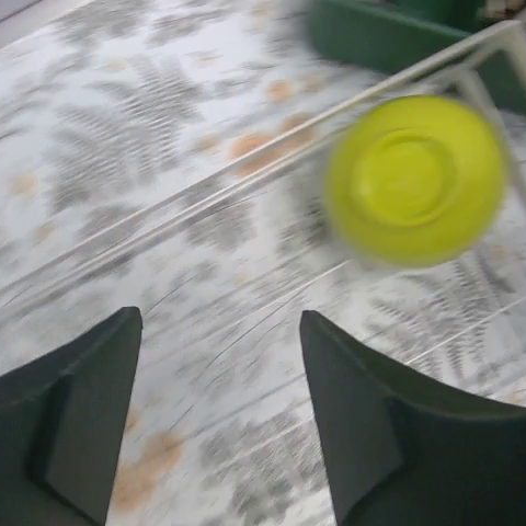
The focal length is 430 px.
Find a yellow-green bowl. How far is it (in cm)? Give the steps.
Location: (415, 181)
Opposite edges: (366, 253), (465, 105)
Size in pixels = √((465 - 366)² + (253 - 105)²) = 178 px
True size ≈ 9.8 cm
Distance = focal length · true size / size in pixels = 430 · 9.8 / 178 = 23.7 cm
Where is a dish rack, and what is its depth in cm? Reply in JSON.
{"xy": [501, 296], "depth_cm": 35.2}
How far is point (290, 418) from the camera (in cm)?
34.8
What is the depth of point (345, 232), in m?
0.264
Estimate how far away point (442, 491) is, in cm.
6.0
